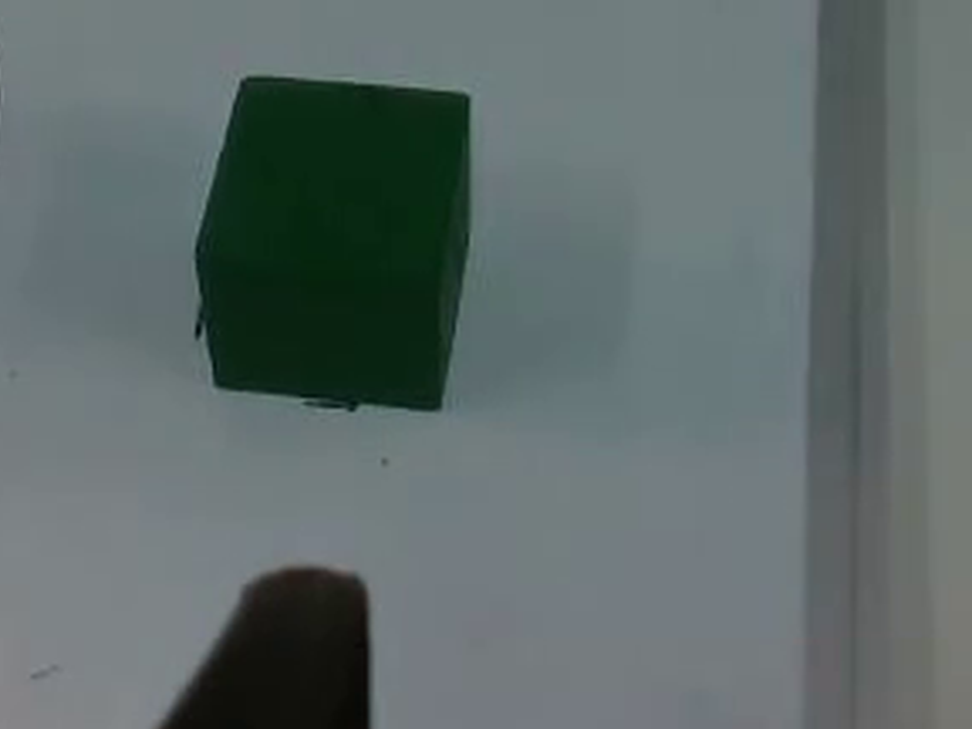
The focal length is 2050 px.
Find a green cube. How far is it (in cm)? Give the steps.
Pixel: (332, 258)
Opposite edges: (318, 401), (347, 85)
Span in the image = √((347 − 318)² + (401 − 85)²) = 317 px
True span ≈ 6.6 cm
Depth = focal length × true span ÷ span in the image = 2050 × 6.6 ÷ 317 = 42.7 cm
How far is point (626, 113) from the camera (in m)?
0.484
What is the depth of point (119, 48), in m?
0.504
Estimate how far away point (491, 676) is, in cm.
38.8
